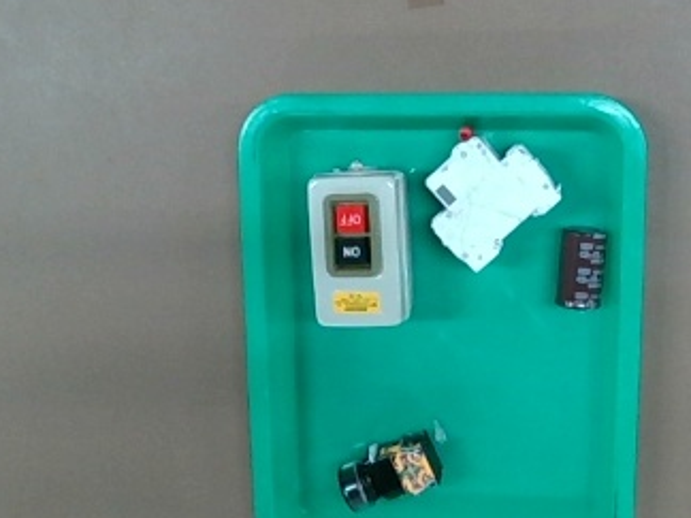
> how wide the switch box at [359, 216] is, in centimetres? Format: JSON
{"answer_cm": 6.1}
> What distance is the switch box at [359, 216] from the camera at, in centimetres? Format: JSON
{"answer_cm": 51.9}
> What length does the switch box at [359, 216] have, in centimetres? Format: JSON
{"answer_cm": 10.0}
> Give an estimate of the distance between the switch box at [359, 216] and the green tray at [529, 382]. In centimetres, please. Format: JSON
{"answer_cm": 16.8}
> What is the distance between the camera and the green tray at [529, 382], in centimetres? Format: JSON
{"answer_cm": 57.2}
